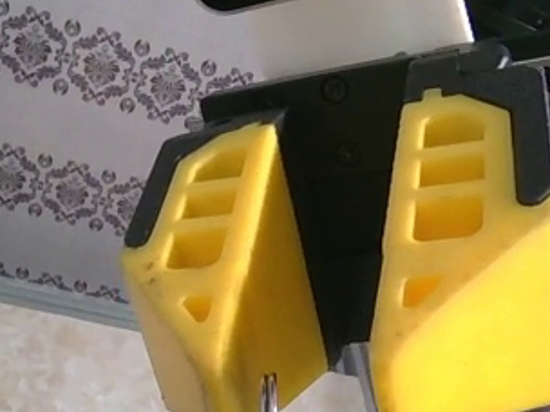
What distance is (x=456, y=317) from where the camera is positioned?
0.096 m

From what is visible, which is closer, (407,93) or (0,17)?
(407,93)

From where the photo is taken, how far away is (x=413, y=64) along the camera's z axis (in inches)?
5.98

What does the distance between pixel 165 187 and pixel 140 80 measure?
515mm

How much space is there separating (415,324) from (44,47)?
0.581 metres

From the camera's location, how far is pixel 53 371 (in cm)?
58.5

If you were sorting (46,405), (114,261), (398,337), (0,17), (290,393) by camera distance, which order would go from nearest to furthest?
(398,337) < (290,393) < (46,405) < (0,17) < (114,261)

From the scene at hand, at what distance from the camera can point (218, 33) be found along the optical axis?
61.8 cm

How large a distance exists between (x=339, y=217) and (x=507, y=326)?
2.95 inches

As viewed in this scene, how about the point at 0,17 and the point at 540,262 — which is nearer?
the point at 540,262

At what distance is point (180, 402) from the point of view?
0.392 ft

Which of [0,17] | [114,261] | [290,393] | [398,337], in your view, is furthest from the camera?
[114,261]

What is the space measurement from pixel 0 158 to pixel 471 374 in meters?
0.633

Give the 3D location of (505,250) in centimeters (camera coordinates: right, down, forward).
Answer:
(3.2, 0.6, 10.0)

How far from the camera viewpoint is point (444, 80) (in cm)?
14.1

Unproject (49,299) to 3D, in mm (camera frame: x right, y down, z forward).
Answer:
(-219, 91, 687)

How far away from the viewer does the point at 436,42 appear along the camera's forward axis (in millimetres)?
163

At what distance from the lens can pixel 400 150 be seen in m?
0.125

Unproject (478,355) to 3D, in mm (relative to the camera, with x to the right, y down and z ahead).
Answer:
(28, 21, 99)

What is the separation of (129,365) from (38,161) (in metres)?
0.210

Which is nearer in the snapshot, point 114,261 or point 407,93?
point 407,93

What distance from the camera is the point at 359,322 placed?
7.04 inches
